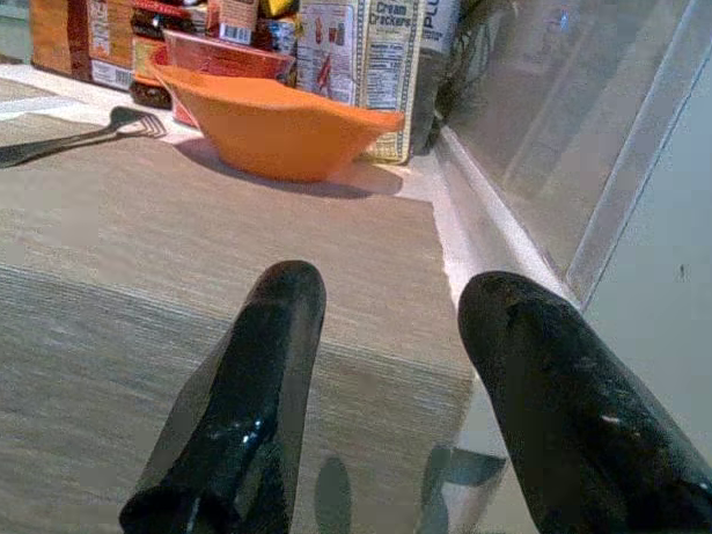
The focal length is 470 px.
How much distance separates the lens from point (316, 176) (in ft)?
1.183

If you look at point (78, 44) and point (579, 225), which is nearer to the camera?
point (579, 225)

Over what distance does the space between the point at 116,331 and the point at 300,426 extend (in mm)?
121

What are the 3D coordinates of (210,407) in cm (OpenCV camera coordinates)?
(-1.9, 1.8, 6.2)

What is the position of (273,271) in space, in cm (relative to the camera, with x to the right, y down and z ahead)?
(-1.7, 0.1, 9.8)

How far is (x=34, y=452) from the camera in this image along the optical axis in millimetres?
206

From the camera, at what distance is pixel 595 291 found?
0.487 feet

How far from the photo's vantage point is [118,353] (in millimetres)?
175

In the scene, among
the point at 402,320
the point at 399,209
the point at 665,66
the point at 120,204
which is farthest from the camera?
the point at 399,209

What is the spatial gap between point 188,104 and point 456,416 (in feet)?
0.856

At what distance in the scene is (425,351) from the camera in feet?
0.561

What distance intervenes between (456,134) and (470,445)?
0.422m

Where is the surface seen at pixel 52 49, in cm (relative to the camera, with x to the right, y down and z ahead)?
(-38.0, -27.2, 57.8)

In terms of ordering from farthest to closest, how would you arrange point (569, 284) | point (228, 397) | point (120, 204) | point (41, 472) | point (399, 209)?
point (399, 209), point (120, 204), point (41, 472), point (569, 284), point (228, 397)

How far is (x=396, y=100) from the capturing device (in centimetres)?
48.1

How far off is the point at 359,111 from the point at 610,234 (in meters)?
0.319

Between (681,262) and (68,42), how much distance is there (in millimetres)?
681

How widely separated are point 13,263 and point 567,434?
0.188 meters

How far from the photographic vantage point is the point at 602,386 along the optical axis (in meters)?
0.063

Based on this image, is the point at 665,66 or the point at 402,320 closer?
the point at 665,66

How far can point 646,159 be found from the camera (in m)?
0.135

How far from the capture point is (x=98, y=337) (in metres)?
0.173

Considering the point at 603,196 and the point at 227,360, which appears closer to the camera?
the point at 227,360
